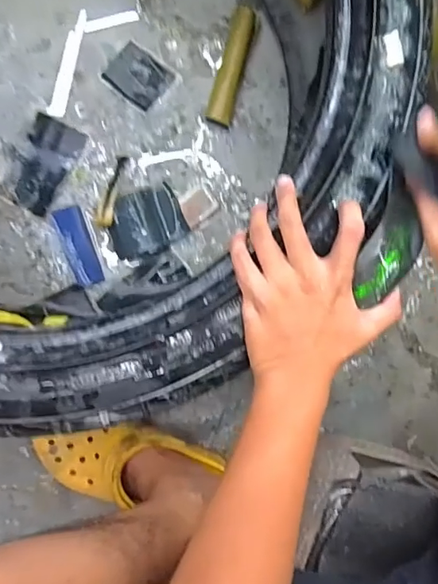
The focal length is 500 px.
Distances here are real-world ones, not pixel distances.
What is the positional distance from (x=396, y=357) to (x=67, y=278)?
43.0 cm

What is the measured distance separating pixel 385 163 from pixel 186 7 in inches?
15.76

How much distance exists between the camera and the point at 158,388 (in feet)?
1.282

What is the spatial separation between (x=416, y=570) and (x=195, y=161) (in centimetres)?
49.8

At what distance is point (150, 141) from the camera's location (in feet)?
2.095

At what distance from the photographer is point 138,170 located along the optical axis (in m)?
0.637

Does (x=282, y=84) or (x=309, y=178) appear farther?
(x=282, y=84)

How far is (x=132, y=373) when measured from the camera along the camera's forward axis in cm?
38.5

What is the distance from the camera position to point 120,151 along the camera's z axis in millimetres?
635

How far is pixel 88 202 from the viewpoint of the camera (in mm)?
629

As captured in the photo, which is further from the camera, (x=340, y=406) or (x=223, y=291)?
(x=340, y=406)

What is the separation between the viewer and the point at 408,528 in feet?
1.383

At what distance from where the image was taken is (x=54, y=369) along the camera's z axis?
38.3 centimetres

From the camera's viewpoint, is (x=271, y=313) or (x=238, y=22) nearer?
(x=271, y=313)

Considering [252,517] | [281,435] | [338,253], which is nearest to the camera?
[252,517]

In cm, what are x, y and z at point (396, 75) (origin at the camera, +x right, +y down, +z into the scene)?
(13.9, -16.9, 39.3)

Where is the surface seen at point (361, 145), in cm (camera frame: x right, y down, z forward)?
(11.2, -11.5, 39.2)

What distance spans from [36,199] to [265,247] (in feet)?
1.224

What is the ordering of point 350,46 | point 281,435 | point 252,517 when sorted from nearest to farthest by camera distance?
point 252,517
point 281,435
point 350,46

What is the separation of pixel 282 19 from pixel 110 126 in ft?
0.804

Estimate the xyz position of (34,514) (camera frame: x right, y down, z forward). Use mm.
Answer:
(-235, 285, 638)

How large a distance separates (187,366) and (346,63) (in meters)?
0.272

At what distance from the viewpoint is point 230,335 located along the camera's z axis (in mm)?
391
